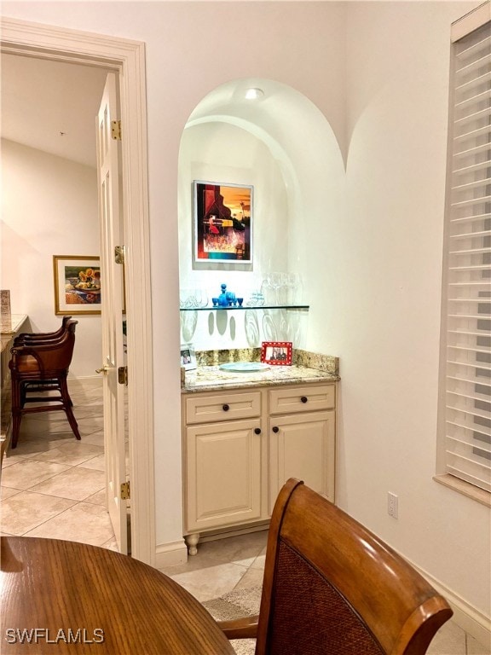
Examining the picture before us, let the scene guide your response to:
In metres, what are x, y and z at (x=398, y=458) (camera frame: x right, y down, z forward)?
(0.73, 0.62, 2.31)

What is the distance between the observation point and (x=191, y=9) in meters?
2.27

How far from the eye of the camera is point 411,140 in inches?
84.7

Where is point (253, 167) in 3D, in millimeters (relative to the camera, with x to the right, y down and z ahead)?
(54, -1061, 3209)

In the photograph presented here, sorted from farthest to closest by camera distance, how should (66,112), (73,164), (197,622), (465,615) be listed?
(73,164)
(66,112)
(465,615)
(197,622)

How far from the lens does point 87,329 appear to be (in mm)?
7129

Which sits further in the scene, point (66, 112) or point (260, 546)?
point (66, 112)

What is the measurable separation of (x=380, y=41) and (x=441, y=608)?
8.10 ft

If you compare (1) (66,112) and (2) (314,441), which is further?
(1) (66,112)

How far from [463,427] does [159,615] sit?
5.00ft

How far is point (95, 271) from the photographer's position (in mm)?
7141

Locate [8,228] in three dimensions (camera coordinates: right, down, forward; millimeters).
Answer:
(-3257, -1351, 6633)

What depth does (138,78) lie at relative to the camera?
2.20m

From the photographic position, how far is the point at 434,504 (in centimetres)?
209

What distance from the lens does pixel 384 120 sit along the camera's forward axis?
234 centimetres

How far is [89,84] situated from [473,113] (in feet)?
10.7

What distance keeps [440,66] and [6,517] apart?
11.0 ft

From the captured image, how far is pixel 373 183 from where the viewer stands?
2.42m

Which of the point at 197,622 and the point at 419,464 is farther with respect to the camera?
the point at 419,464

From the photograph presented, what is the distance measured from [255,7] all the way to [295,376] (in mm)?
1909

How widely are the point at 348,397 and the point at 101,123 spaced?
2.03 meters

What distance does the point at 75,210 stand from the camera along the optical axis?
6.98 metres

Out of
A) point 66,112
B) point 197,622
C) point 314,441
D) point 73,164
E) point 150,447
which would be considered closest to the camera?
point 197,622
